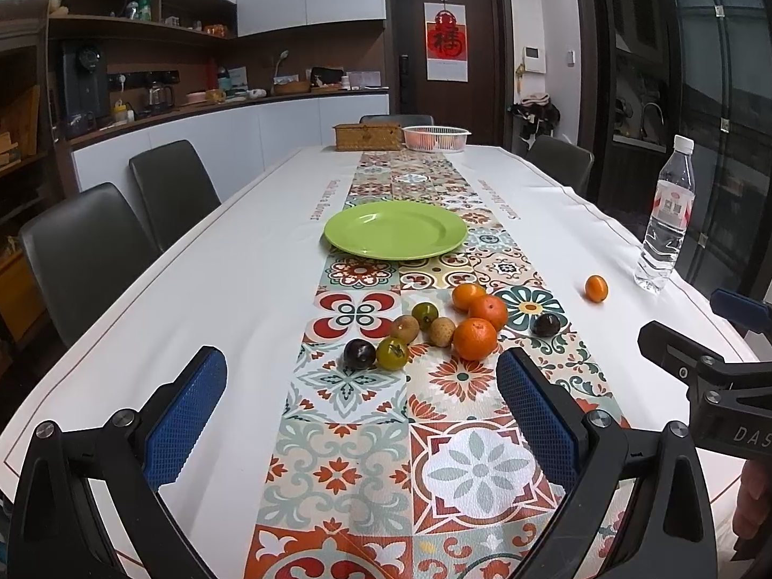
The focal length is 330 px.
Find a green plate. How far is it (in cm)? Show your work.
Pixel: (396, 231)
Edges: (324, 230), (466, 230)
Size in the image = 466 − 324 = 142 px
Real size ≈ 21.3 cm
Depth = focal length × real size / size in the image = 330 × 21.3 / 142 = 49.5 cm
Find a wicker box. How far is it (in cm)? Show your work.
Pixel: (352, 137)
Edges: (336, 137), (401, 136)
Size in the image = √((401 − 336)² + (137 − 136)²) = 65 px
Real size ≈ 24.5 cm
Depth = focal length × real size / size in the image = 330 × 24.5 / 65 = 124.4 cm
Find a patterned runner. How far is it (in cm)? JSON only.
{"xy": [405, 477], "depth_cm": 18.1}
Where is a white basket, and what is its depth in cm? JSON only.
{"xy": [432, 139], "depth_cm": 111.2}
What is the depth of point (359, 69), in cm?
208.9
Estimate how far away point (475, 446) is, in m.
0.198
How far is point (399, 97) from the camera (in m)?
2.297
